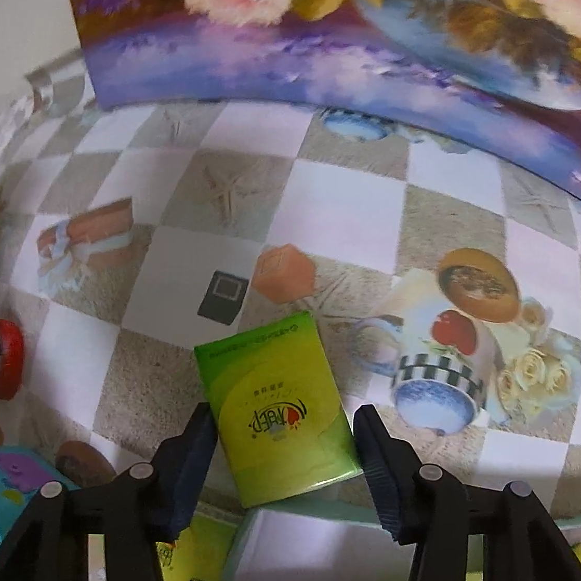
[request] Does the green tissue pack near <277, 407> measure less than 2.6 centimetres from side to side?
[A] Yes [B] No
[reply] B
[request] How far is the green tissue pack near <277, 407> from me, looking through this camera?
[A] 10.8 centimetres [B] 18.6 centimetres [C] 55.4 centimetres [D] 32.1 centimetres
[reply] A
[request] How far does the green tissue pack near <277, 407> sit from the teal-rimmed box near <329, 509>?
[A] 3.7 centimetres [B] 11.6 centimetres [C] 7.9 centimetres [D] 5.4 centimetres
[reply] D
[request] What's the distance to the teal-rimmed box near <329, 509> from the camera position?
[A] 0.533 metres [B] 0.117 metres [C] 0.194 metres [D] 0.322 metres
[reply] B
